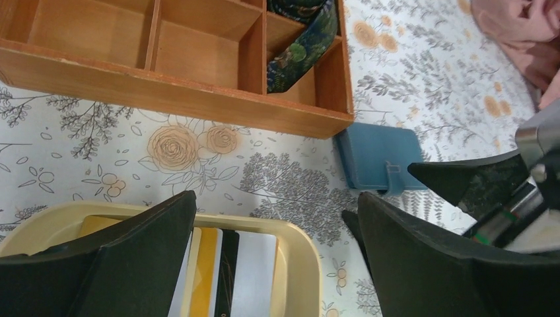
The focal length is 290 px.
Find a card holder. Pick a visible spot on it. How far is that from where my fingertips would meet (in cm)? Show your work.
Where the fingertips would meet: pixel (277, 197), depth ≈ 14.9 cm
Card holder: pixel (380, 150), depth ≈ 29.3 cm
Ahead = object depth - fingertip depth = 29.3 - 14.9 = 14.4 cm
Right of the fingertips ≈ 10.4 cm
Down from the fingertips ≈ -3.0 cm
Total distance = √(ahead² + right² + down²) = √(14.4² + 10.4² + (-3.0)²) = 18.0 cm
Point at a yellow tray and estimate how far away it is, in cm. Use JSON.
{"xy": [49, 229], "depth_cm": 17.4}
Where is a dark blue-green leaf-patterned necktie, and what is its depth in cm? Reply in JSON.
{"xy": [286, 65], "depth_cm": 26.4}
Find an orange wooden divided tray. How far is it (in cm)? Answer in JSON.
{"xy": [170, 56], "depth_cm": 24.5}
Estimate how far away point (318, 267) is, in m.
0.209
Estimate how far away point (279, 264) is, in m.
0.234
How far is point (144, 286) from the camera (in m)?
0.094
